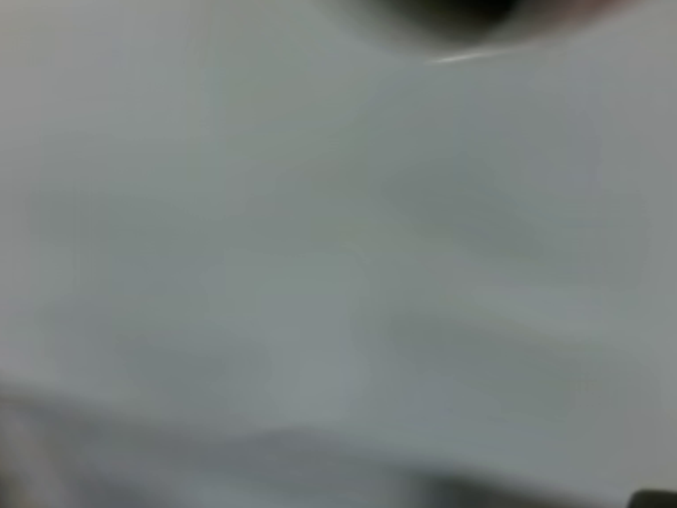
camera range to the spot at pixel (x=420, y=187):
42.6cm
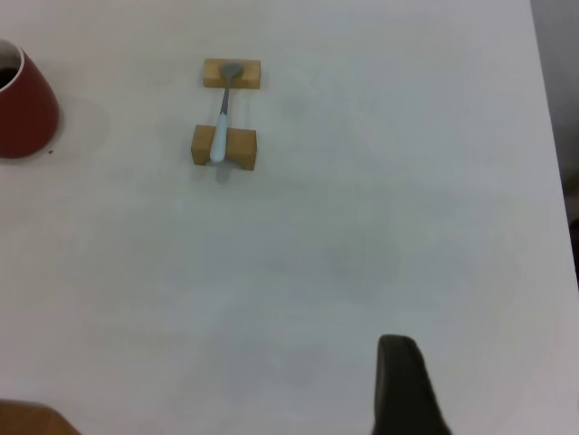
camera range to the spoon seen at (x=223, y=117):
51.7cm
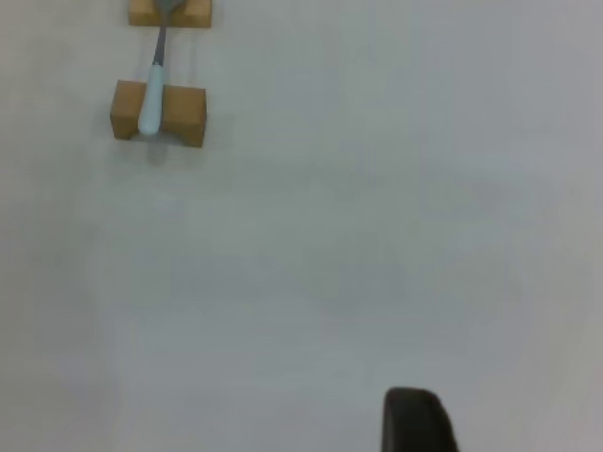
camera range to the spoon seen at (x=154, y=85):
50.3cm
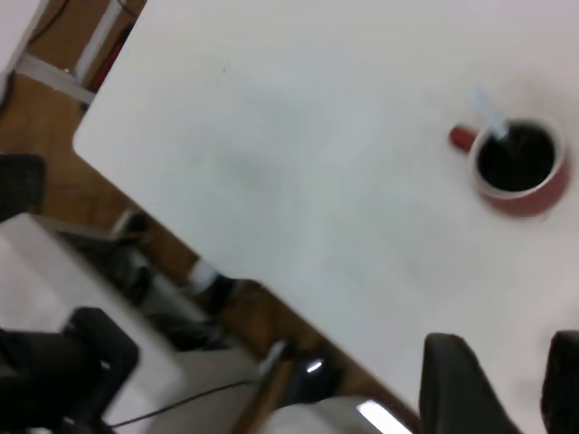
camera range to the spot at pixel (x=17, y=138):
215.5cm
